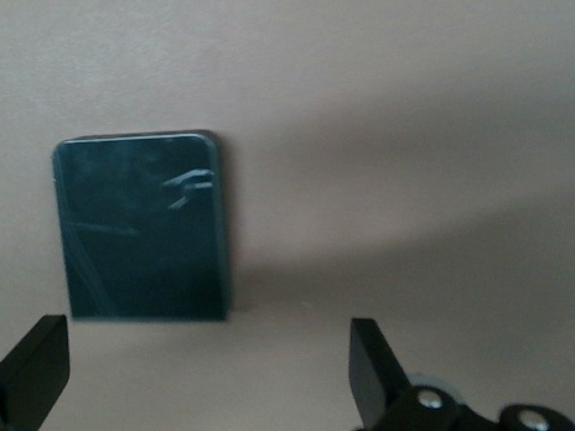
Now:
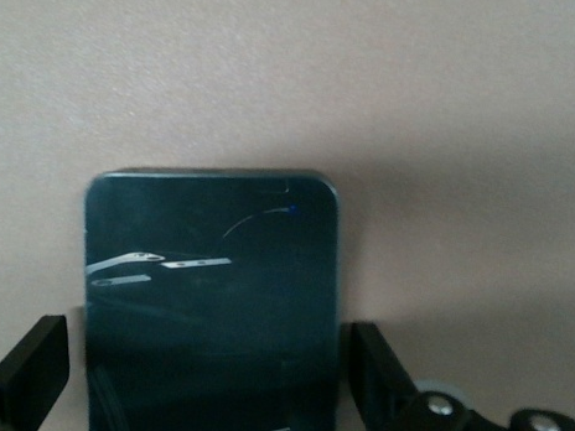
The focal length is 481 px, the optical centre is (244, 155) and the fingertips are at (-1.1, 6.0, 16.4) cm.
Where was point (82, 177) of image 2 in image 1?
[50, 145]
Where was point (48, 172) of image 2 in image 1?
[28, 143]
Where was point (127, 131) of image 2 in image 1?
[79, 111]
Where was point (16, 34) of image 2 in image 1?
out of view
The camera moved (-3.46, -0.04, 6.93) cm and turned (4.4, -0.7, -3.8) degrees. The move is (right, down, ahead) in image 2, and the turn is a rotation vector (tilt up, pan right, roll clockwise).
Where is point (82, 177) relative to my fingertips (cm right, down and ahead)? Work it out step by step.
Same point in image 1: (50, 145)
Lens distortion: small
Without the rotation = (50, 145) rotated by (-4.4, 0.7, 3.8) degrees = (57, 169)
Shift in x = 57 - 82 = -25 px
Pixels from centre = 57 - 244 = -187 px
Depth = (focal length * move right - pixels from centre * move ahead) / shift = (481 * (-3.46) - (-187) * 6.93) / (-25) = (-1664.26 - (-1295.91)) / (-25) = -368.35 / (-25) = 14.7 cm
Right of the camera = (x - centre x) * depth / focal length = (82 - 244) * 14.7 / 481 = -5.0 cm
Down from the camera = (y - centre y) * depth / focal length = (177 - 155) * 14.7 / 481 = 0.7 cm
Offset = (right, down, depth) - fingertips = (-5.0, 0.7, 14.7) - (-1.1, 6.0, 16.4) = (-3.9, -5.3, -1.7) cm
Between the fingers? no
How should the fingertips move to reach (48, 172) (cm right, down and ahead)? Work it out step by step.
Same point in image 1: (28, 143)
Lens distortion: small
Without the rotation = (28, 143) rotated by (-4.4, 0.7, 3.8) degrees = (35, 166)
Shift in x = 35 - 48 = -13 px
Pixels from centre = 35 - 244 = -209 px
Depth = (focal length * move right - pixels from centre * move ahead) / shift = (481 * (-3.46) - (-209) * 6.93) / (-13) = (-1664.26 - (-1448.37)) / (-13) = -215.89 / (-13) = 16.6 cm
Right of the camera = (x - centre x) * depth / focal length = (48 - 244) * 16.6 / 481 = -6.8 cm
Down from the camera = (y - centre y) * depth / focal length = (172 - 155) * 16.6 / 481 = 0.6 cm
Offset = (right, down, depth) - fingertips = (-6.8, 0.6, 16.6) - (-1.1, 6.0, 16.4) = (-5.7, -5.4, 0.2) cm
Between the fingers? no
